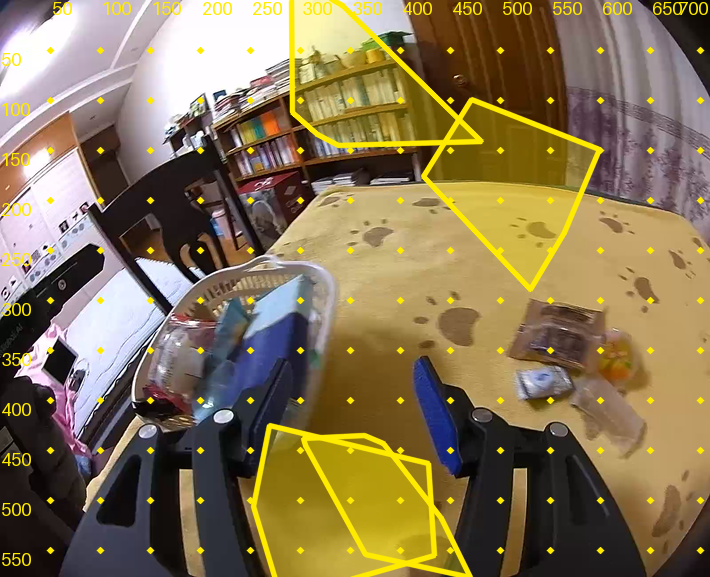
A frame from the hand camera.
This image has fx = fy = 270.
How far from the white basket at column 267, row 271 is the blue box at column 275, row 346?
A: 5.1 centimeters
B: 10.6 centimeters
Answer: B
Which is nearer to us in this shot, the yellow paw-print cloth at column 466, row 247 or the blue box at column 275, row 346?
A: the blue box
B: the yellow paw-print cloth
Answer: A
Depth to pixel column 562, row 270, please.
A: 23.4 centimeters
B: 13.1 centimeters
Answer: A
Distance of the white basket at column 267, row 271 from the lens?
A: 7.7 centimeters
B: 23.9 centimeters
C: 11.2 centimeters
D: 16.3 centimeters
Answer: B
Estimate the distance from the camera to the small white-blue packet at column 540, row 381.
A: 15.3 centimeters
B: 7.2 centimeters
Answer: A
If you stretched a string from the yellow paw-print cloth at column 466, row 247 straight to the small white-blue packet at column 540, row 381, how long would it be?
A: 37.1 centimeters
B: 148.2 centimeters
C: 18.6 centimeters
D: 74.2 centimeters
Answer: C
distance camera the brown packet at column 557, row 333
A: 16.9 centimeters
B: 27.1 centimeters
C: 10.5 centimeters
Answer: A
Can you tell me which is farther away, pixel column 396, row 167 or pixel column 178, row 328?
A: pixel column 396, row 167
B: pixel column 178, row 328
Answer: A
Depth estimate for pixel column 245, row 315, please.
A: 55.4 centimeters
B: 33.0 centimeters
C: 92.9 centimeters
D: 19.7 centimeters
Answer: D
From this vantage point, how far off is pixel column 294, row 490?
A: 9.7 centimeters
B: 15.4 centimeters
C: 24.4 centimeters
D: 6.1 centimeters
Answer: B
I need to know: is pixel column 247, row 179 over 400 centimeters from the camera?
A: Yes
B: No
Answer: B
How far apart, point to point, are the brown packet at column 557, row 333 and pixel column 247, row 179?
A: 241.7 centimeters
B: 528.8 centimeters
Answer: A
